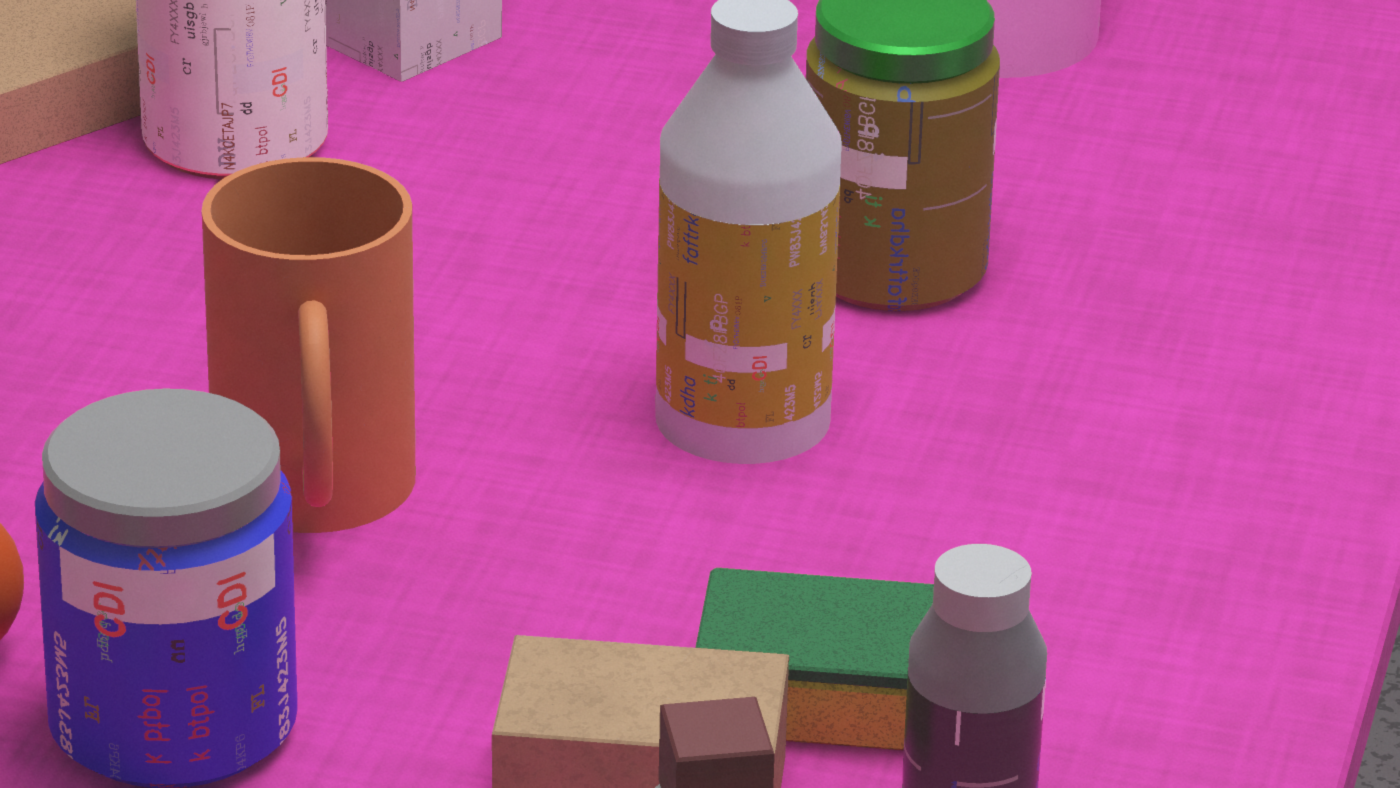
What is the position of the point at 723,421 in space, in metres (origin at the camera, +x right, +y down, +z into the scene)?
(0.008, 0.010, 1.704)

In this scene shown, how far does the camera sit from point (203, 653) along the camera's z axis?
1.507m

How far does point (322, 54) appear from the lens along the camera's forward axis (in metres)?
1.884

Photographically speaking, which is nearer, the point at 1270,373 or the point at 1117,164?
the point at 1270,373

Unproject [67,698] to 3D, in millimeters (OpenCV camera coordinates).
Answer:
(-203, 98, 1529)

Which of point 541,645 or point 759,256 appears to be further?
point 759,256

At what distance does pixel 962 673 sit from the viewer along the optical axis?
4.855 feet

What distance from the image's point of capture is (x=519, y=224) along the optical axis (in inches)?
73.16

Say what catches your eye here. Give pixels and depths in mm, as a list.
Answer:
- box (613, 708): 1508 mm
- cube (715, 745): 1305 mm

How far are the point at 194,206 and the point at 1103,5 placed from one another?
41.4cm

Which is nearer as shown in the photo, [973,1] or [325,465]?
[325,465]

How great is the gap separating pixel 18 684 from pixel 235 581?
124 millimetres

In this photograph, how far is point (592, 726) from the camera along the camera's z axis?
150.0 cm

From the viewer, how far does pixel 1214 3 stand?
2.033m

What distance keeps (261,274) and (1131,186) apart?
0.425 m

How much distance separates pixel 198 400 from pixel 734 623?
191 millimetres

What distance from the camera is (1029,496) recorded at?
5.570 ft

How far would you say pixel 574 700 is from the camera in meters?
1.512
